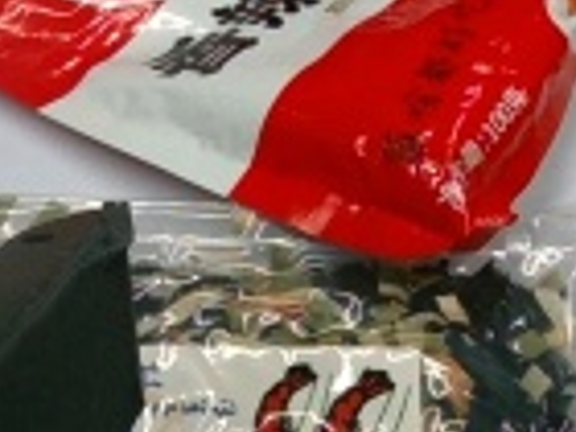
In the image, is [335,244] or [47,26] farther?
[47,26]

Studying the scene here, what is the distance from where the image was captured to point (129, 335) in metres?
0.104

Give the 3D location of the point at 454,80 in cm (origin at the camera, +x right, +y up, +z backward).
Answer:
(3.8, 3.0, -20.0)

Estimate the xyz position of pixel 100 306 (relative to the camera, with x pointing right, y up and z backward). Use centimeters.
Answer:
(-2.0, -1.0, -9.7)

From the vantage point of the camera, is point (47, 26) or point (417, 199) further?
point (47, 26)

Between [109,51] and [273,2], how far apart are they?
1.81 inches

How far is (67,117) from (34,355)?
0.156 metres

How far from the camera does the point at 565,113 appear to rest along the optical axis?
0.233 m

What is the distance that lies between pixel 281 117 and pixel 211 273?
4.0 centimetres

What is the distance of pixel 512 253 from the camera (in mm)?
196

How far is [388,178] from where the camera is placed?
0.192 metres

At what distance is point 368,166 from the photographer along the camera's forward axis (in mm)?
194

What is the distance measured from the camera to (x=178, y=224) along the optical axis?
0.205 meters

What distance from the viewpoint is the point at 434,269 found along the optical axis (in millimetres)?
194

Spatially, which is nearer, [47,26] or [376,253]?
[376,253]

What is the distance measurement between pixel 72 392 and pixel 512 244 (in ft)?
0.428

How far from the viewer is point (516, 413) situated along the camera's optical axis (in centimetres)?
17.2

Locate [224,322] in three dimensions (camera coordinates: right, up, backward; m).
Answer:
(-0.013, -0.023, -0.187)

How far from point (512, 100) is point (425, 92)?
20 mm

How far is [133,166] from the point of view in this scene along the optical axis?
8.84 inches

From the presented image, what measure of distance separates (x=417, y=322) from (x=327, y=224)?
30 millimetres
